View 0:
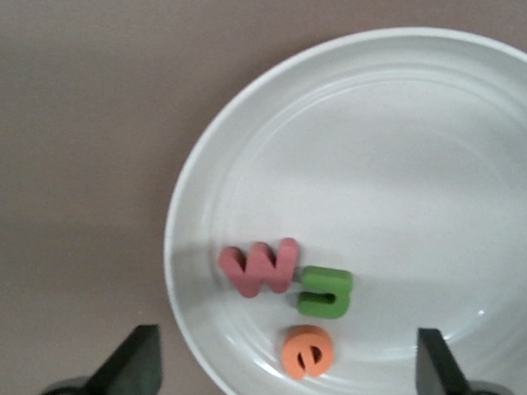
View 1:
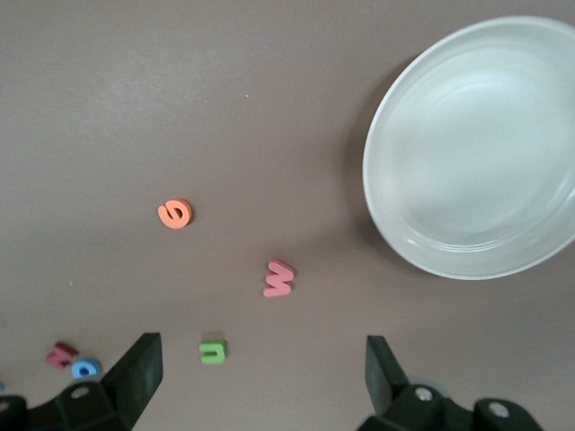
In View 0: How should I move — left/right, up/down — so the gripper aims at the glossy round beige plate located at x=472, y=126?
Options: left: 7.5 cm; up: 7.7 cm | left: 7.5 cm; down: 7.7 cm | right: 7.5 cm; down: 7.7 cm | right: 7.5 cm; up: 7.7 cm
right: 7.5 cm; up: 7.7 cm
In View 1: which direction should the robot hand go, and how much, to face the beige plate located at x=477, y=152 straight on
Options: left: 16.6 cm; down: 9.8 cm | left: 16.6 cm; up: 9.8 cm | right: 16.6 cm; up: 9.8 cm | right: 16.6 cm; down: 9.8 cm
right: 16.6 cm; up: 9.8 cm
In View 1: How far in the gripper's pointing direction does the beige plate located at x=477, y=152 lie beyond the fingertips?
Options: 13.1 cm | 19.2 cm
13.1 cm
